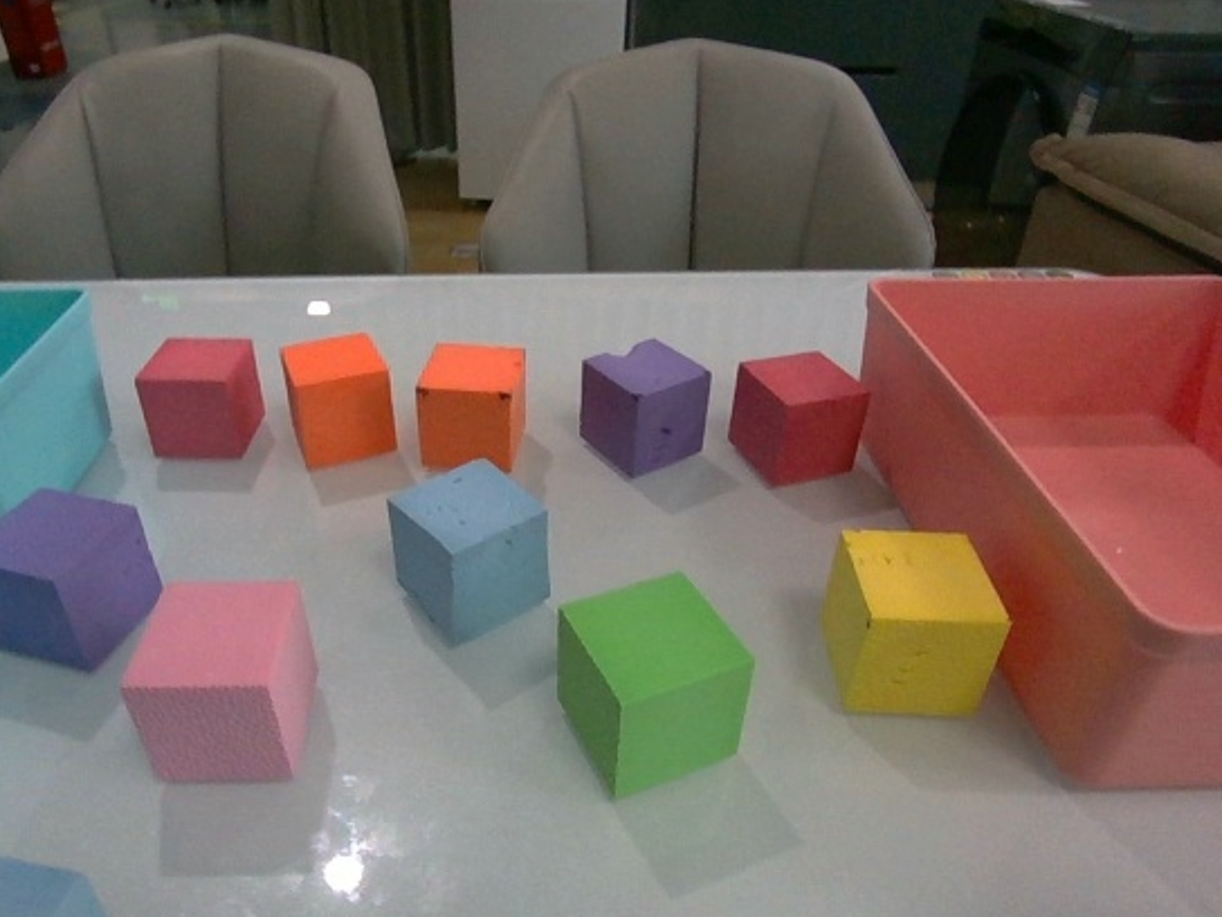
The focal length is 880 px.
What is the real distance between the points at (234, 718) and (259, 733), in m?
0.013
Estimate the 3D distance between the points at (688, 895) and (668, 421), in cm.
29.5
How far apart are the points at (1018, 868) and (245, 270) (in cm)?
99.2
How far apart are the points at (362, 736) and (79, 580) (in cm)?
14.9
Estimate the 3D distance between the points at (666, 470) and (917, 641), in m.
0.220
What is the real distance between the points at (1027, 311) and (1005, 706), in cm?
59.7
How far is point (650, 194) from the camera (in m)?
0.979
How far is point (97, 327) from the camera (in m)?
0.545
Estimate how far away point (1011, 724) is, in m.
0.399
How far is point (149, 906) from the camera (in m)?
0.342
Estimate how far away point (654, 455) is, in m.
0.567
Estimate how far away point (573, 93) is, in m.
0.979
